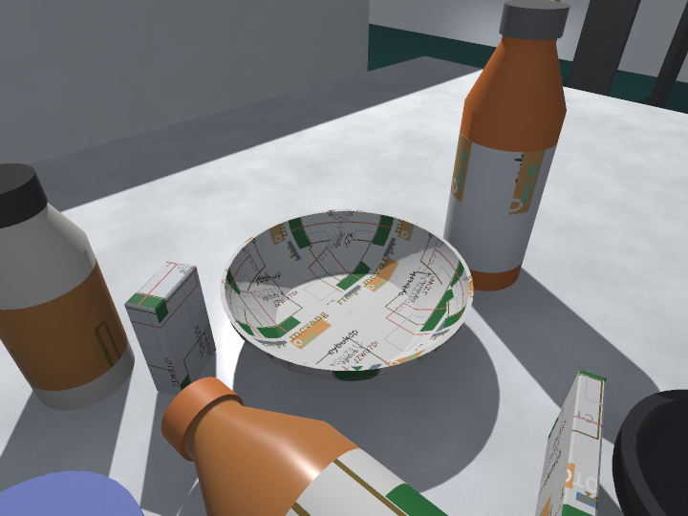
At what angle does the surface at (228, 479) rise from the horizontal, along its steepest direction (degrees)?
42 deg
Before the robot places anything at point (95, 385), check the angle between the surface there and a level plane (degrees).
90 deg
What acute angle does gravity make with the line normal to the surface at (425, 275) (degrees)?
46 deg
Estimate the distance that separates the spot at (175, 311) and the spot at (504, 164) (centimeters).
18.0 cm
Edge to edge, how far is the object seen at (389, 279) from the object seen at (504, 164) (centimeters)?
1.3 cm
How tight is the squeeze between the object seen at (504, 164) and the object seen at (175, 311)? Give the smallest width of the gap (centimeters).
15.3 cm
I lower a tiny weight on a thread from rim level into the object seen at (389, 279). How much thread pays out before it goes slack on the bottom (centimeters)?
3.1 cm
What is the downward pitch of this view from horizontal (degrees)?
37 deg
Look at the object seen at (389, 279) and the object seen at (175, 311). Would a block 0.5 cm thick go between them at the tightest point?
Yes
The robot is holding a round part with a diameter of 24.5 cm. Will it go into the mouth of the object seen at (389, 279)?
No
